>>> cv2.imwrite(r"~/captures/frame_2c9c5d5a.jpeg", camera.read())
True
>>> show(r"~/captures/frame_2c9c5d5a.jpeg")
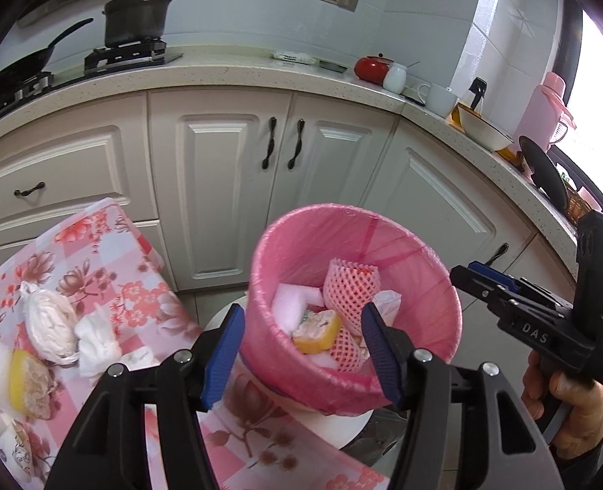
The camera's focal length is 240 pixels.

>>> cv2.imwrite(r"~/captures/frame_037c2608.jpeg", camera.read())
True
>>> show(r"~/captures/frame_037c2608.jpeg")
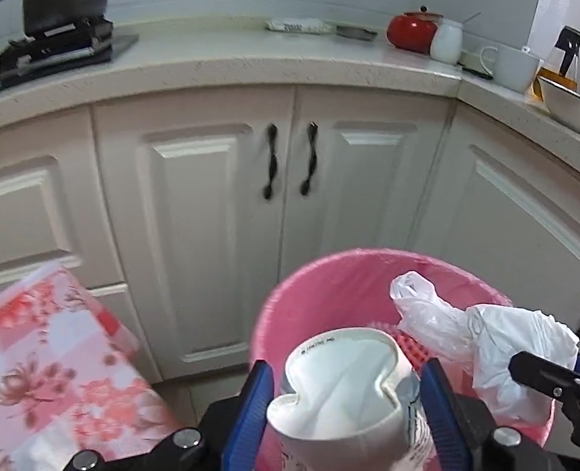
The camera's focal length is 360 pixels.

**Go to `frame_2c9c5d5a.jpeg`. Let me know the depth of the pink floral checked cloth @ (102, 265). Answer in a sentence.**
From where the picture was taken, the pink floral checked cloth @ (102, 265) is about 239 mm away.

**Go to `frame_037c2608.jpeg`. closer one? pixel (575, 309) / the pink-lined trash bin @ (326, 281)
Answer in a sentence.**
Comparing pixel (575, 309) and the pink-lined trash bin @ (326, 281), the smaller distance from the camera belongs to the pink-lined trash bin @ (326, 281).

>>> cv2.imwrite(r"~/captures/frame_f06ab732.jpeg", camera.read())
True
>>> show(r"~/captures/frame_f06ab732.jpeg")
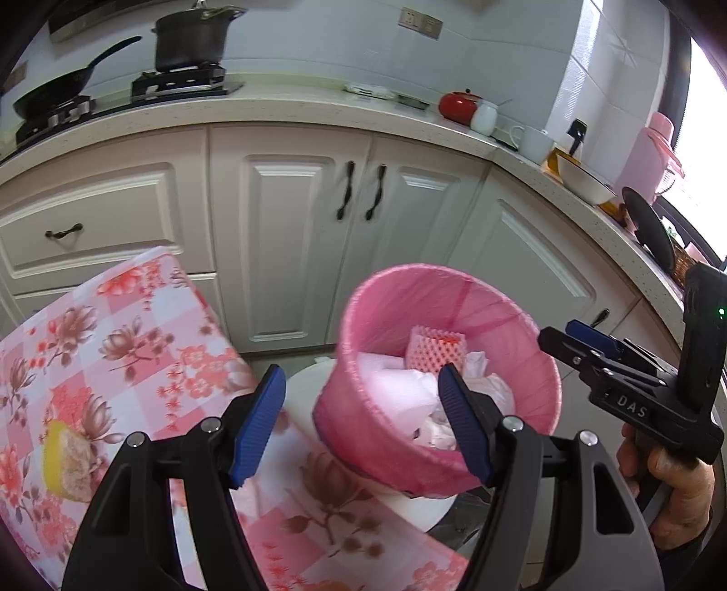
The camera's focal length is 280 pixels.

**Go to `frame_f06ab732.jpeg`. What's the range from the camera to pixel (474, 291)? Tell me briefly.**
The depth of pixel (474, 291) is 330 mm.

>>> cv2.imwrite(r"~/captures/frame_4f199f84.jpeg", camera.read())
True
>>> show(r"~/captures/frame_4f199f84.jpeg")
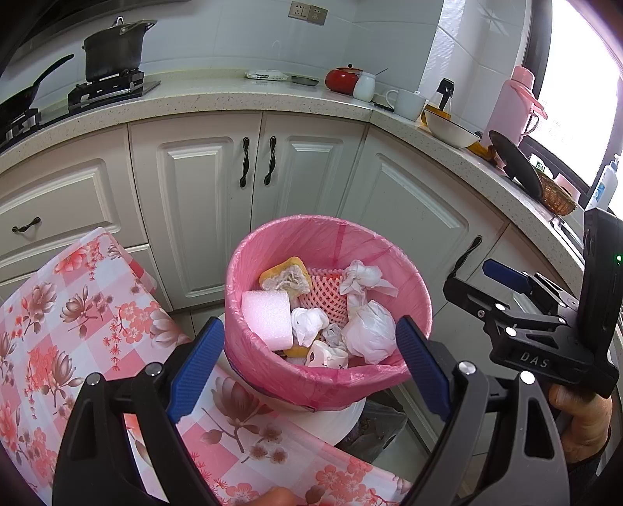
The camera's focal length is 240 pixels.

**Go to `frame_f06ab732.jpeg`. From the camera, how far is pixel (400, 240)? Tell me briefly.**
The distance between the lens and pixel (400, 240) is 673 mm.

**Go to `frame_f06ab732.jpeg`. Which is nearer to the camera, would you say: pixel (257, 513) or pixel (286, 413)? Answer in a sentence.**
Between pixel (257, 513) and pixel (286, 413), the one that comes first in depth is pixel (257, 513).

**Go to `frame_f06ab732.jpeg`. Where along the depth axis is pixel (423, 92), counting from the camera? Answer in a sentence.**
The estimated depth of pixel (423, 92) from the camera is 879 mm.

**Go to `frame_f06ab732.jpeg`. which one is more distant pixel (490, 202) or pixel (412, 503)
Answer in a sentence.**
Between pixel (490, 202) and pixel (412, 503), the greater distance from the camera belongs to pixel (490, 202).

